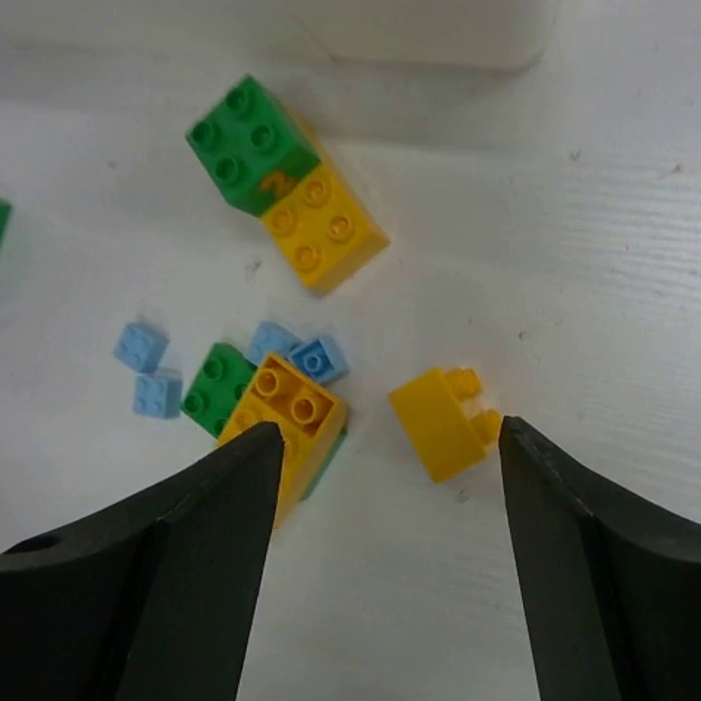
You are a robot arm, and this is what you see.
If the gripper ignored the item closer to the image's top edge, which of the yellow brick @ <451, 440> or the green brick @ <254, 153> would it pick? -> The yellow brick.
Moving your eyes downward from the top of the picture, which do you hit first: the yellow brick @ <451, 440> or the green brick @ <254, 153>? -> The green brick.
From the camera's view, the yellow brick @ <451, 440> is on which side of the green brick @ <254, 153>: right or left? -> Right.
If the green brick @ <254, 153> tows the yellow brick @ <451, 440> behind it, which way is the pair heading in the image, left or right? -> Left.
